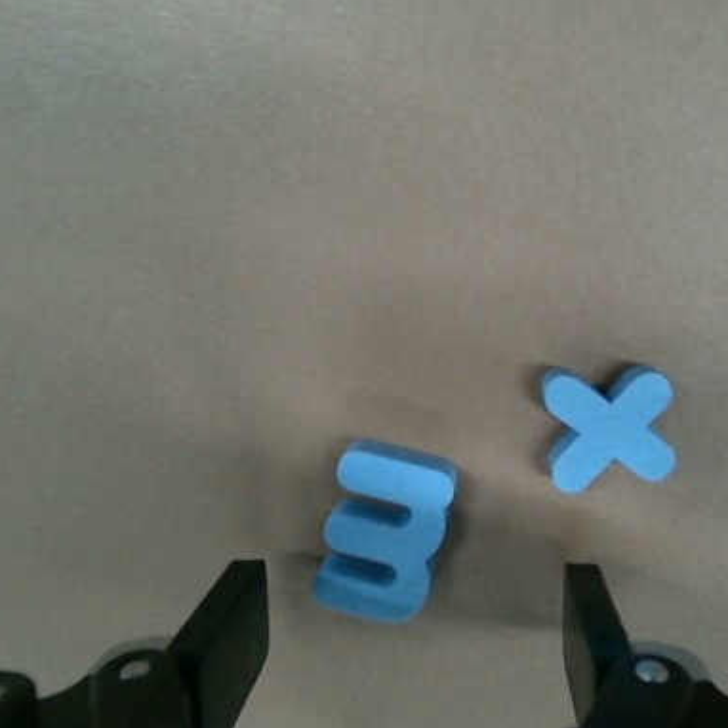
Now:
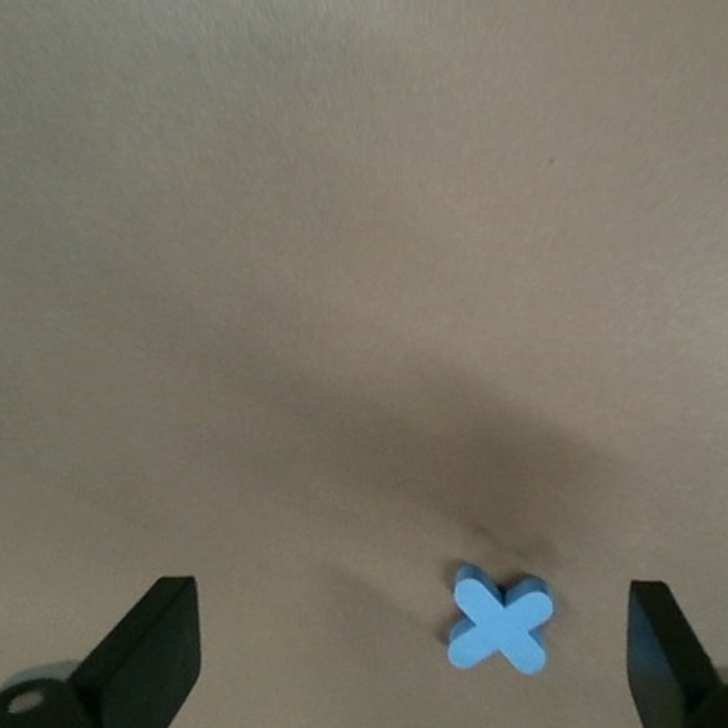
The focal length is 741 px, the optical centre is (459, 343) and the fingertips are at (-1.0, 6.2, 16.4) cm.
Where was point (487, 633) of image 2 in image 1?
[596, 441]
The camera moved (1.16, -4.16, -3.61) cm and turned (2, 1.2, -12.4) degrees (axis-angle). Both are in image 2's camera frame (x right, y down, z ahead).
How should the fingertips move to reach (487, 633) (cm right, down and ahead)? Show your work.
Match in image 1: (596, 441)
Lens distortion: small
Corrected for the turn = (596, 441) rotated by (-2, -1.2, 12.4) degrees = (554, 492)
Shift in y = 492 - 633 = -141 px
Pixels from centre = 492 - 343 = 149 px
Depth = (focal length * move down - pixels from centre * move ahead) / shift = (741 * (-4.16) - 149 * (-3.61)) / (-141) = (-3082.56 - (-537.89)) / (-141) = -2544.67 / (-141) = 18.0 cm
Right of the camera = (x - centre x) * depth / focal length = (487 - 459) * 18.0 / 741 = 0.7 cm
Down from the camera = (y - centre y) * depth / focal length = (633 - 343) * 18.0 / 741 = 7.0 cm
Offset = (right, down, depth) - fingertips = (0.7, 7.0, 18.0) - (-1.0, 6.2, 16.4) = (1.7, 0.8, 1.6) cm
Between the fingers? maybe
